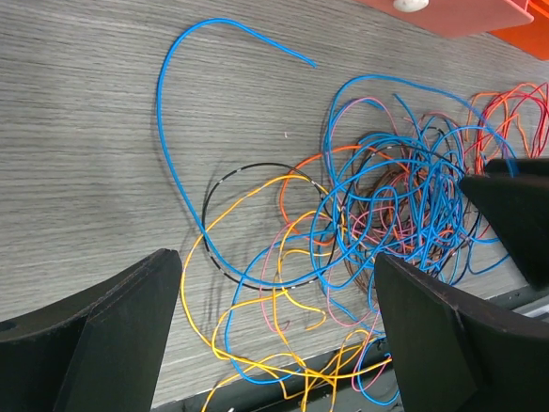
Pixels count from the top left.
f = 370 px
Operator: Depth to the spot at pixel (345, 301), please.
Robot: 30.1 cm
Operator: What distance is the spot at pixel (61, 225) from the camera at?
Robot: 18.8 cm
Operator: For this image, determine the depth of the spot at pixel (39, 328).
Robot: 6.9 cm
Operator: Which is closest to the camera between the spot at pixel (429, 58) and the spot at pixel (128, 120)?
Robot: The spot at pixel (128, 120)
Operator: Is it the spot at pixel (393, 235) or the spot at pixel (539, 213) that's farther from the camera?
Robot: The spot at pixel (393, 235)
